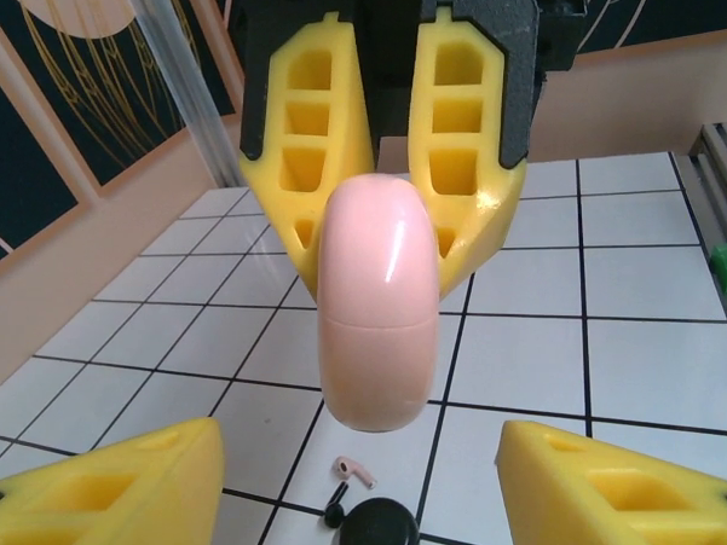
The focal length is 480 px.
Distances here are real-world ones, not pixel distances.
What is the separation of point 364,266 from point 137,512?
4.8cm

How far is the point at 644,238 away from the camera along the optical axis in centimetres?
46.1

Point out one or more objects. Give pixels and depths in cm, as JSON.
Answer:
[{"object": "case", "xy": [378, 303], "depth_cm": 8.0}, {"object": "black round disc", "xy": [380, 531], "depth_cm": 29.2}]

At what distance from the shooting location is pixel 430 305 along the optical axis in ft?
0.270

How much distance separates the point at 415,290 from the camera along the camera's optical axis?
8.1cm

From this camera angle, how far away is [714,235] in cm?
45.7

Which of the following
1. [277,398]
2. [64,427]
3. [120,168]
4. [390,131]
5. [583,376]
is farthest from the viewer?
[120,168]

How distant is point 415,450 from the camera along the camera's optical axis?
342 millimetres

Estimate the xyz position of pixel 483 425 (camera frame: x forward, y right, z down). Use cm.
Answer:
(34.5, 8.6, 11.0)

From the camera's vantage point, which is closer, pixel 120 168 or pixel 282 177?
pixel 282 177

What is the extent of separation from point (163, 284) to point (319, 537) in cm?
41.9

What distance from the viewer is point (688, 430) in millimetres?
306

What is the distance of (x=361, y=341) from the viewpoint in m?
0.081

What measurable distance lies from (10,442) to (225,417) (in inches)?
9.02

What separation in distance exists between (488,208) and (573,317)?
34.1 cm

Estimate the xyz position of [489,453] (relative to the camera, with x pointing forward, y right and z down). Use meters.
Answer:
(0.327, 0.086, 0.124)

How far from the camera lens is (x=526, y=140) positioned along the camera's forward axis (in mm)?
102

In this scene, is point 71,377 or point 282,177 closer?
point 282,177
